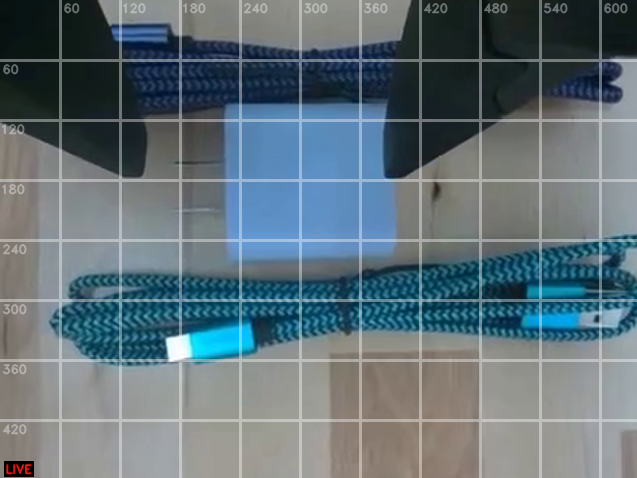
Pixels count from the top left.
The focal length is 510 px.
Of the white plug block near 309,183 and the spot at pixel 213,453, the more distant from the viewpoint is the spot at pixel 213,453.
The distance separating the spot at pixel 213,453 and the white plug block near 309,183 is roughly 8.7 cm.
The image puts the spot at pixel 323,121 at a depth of 13.1 cm.
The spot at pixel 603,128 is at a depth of 16.0 cm.
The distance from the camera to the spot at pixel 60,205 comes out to 15.2 cm.
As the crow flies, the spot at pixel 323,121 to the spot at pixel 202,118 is 4.4 cm.
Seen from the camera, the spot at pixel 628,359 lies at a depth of 15.8 cm.
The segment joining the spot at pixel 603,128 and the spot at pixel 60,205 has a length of 16.9 cm.
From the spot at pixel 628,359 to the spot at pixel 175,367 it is 14.0 cm.
